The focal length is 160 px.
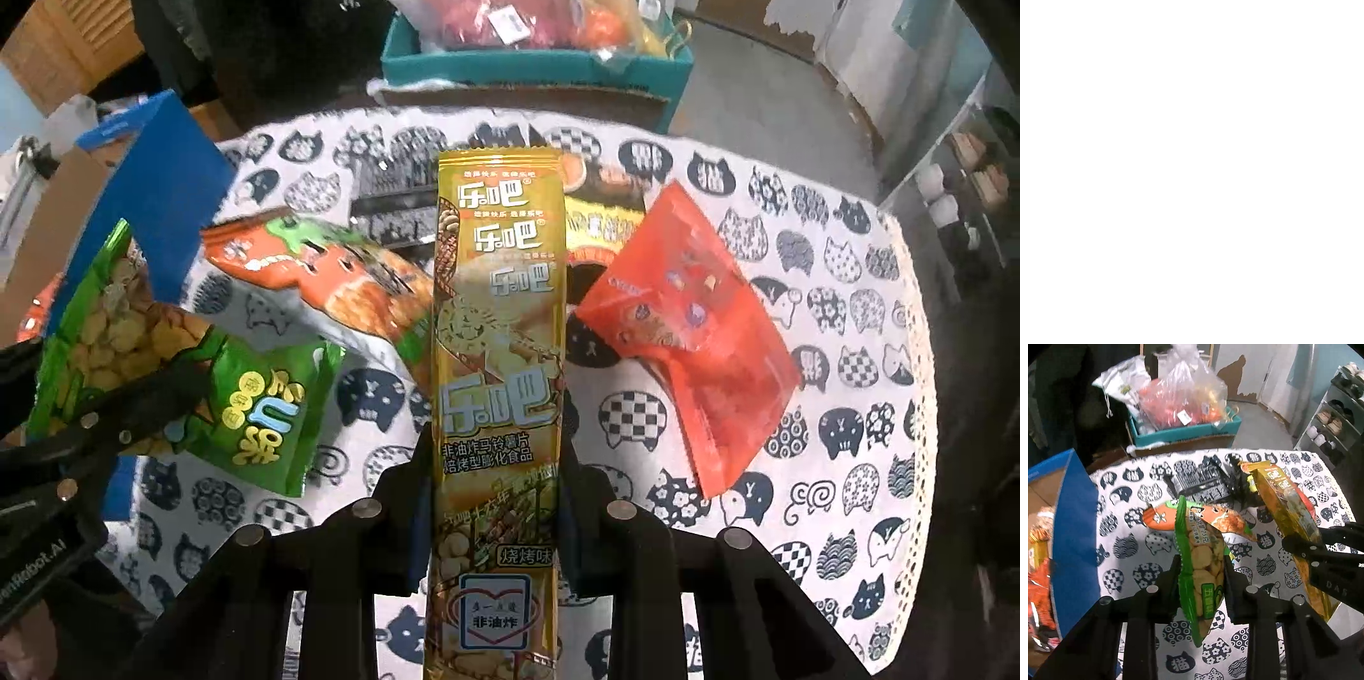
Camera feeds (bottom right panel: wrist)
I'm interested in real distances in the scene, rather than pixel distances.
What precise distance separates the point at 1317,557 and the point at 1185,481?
0.686ft

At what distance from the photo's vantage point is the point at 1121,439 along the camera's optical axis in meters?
0.589

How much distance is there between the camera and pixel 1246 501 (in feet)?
0.880

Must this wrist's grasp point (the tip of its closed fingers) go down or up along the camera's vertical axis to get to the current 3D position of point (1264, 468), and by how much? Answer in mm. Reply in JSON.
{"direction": "up", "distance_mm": 94}

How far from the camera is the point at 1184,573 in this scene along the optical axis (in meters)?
0.087

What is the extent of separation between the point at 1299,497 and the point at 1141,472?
25.6 cm

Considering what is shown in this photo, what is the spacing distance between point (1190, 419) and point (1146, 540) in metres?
0.352

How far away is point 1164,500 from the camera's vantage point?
26.2 centimetres

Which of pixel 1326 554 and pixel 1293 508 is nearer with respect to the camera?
pixel 1326 554

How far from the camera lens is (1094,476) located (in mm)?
262

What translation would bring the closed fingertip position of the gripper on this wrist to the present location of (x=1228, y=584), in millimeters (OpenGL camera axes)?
(16, -4, 41)

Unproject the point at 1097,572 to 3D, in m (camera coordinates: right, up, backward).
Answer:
(-0.143, -0.086, -0.186)

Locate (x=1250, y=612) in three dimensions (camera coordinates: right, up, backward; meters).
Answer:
(0.027, -0.049, -0.063)

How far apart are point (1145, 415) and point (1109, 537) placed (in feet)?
1.197

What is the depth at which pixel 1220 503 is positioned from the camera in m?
0.258

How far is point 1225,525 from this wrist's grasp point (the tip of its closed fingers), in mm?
82

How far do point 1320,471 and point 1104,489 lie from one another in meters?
0.536

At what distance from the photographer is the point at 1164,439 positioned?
40.7 cm

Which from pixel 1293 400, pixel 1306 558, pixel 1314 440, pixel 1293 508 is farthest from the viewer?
pixel 1293 400

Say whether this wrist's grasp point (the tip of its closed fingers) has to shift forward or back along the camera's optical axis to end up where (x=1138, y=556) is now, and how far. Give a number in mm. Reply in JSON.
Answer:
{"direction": "forward", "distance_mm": 75}

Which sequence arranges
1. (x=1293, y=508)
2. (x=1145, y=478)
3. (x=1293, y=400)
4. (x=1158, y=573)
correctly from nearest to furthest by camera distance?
(x=1293, y=508) → (x=1158, y=573) → (x=1145, y=478) → (x=1293, y=400)

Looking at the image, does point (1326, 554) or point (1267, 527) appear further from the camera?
point (1267, 527)

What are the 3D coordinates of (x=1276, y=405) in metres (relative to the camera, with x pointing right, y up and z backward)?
(0.858, 1.179, -1.274)

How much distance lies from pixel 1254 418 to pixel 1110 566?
1585mm

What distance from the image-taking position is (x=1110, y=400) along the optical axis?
33.3 centimetres

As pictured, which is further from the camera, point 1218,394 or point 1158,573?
point 1218,394

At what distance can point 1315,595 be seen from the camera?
10.7cm
